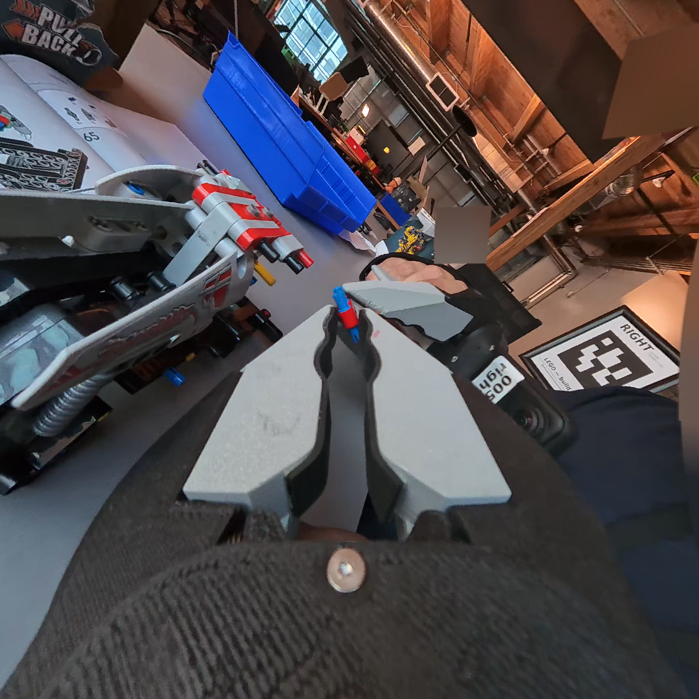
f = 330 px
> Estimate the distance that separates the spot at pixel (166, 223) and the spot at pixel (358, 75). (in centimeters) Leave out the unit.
386.4
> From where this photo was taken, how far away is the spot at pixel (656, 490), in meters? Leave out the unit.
0.234
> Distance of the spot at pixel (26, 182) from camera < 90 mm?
nope
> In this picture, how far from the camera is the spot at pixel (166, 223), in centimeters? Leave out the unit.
11.2
